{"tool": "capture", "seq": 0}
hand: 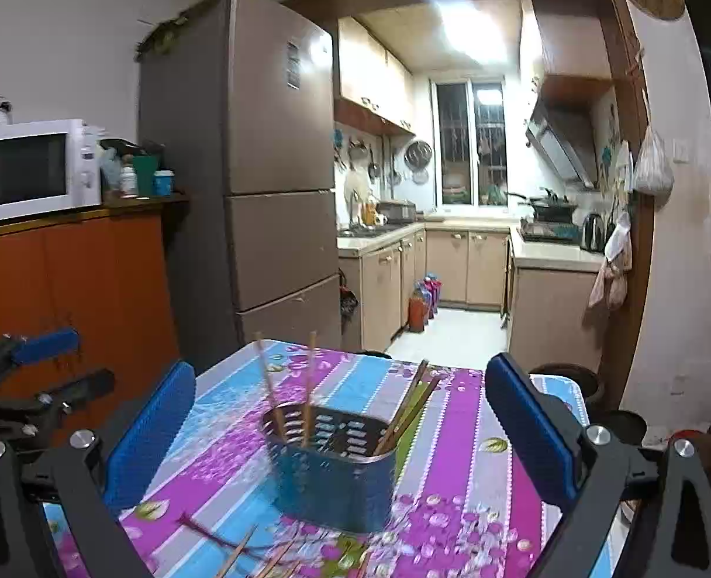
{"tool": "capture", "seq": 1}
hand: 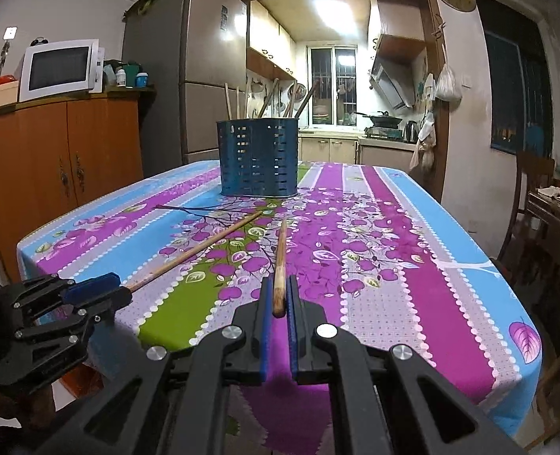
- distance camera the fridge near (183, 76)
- around 35.2 inches
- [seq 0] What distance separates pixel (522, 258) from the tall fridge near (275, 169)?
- around 45.1 inches
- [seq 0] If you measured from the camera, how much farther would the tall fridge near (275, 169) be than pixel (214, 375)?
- around 13.8 inches
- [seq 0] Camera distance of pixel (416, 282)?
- around 115.9 inches
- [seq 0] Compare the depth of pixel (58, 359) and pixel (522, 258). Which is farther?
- pixel (522, 258)
